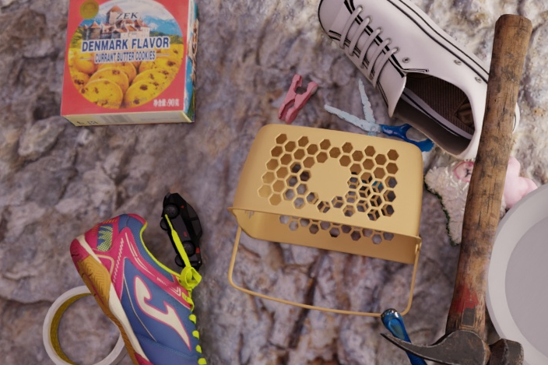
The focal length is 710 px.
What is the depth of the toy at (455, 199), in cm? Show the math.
Edge pixels: (448, 236), (532, 180)
Real span parallel to the image plane ≈ 10.5 cm
Span in the image = √((532 - 448)² + (236 - 180)²) = 101 px
Depth = focal length · real span / span in the image = 710 · 10.5 / 101 = 73.8 cm
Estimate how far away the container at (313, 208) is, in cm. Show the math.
Edge pixels: (228, 209), (421, 209)
Real span parallel to the image plane ≈ 18.9 cm
Span in the image = 421 - 228 = 193 px
Depth = focal length · real span / span in the image = 710 · 18.9 / 193 = 69.5 cm
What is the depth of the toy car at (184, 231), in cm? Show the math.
Edge pixels: (168, 194), (199, 272)
Real span parallel to the image plane ≈ 9.0 cm
Span in the image = √((199 - 168)² + (272 - 194)²) = 84 px
Depth = focal length · real span / span in the image = 710 · 9.0 / 84 = 76.1 cm
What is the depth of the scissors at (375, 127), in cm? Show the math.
Edge pixels: (324, 105), (433, 147)
Real span parallel to the image plane ≈ 12.8 cm
Span in the image = √((433 - 324)² + (147 - 105)²) = 117 px
Depth = focal length · real span / span in the image = 710 · 12.8 / 117 = 77.7 cm
